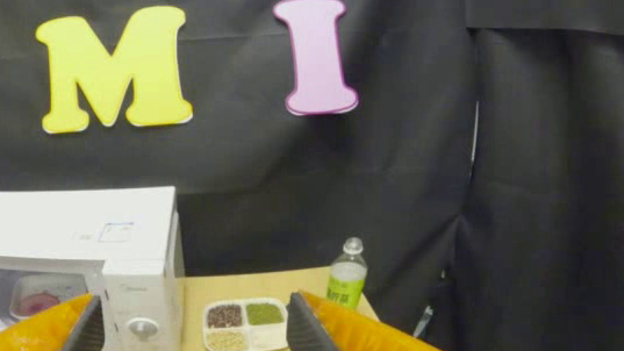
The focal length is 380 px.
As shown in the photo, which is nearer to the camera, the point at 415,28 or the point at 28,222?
the point at 28,222

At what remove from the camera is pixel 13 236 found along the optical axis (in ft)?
1.38

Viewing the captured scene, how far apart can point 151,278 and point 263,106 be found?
1.721 feet

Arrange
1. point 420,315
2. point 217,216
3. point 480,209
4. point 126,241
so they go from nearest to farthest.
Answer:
point 126,241, point 217,216, point 480,209, point 420,315

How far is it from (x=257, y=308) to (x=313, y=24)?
68.9cm

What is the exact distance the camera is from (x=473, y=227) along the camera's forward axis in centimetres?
102.1

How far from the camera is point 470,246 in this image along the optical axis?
1.04 metres

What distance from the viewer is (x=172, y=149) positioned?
796 millimetres

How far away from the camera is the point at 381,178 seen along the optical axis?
954 mm

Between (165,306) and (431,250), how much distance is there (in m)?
0.87

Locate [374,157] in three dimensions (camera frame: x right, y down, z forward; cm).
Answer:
(16.0, -4.8, 92.8)

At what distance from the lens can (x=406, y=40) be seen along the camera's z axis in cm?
84.8

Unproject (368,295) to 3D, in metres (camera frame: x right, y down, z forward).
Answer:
(0.198, 0.411, 1.094)

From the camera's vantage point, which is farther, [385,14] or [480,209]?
[480,209]

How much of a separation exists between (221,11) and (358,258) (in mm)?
640

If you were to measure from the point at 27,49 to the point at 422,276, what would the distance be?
4.317 feet

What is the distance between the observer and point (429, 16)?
84.4 centimetres

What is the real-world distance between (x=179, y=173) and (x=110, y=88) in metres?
0.28

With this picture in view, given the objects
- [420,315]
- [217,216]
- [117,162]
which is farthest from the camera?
[420,315]

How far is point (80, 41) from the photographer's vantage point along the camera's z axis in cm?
66.0

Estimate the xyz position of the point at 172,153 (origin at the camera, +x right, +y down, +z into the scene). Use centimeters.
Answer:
(-31.5, -5.5, 79.9)

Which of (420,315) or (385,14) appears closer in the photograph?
(385,14)

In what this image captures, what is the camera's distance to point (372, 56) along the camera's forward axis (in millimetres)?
840
